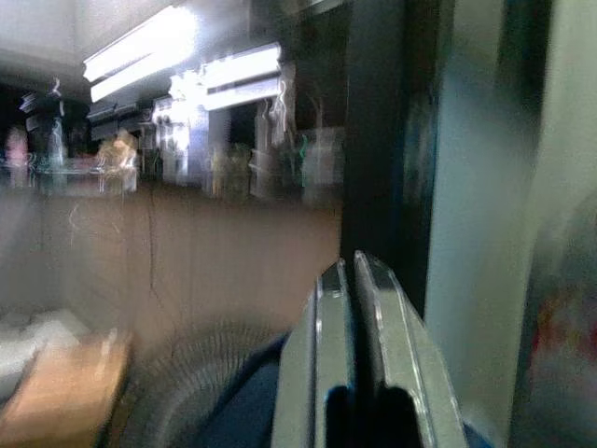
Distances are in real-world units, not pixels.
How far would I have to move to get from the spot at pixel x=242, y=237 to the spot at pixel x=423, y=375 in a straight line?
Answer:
I get 80.1 cm.
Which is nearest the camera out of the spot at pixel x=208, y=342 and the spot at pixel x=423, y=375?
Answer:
The spot at pixel x=423, y=375.
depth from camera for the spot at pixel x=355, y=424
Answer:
I'd say 6.9 cm.
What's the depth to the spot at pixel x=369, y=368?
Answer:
I'd say 7.3 cm.
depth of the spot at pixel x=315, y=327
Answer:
Roughly 7.4 cm.
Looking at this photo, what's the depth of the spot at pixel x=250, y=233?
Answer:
It's 83.5 cm away.
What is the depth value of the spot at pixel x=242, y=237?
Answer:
Depth: 85.2 cm.
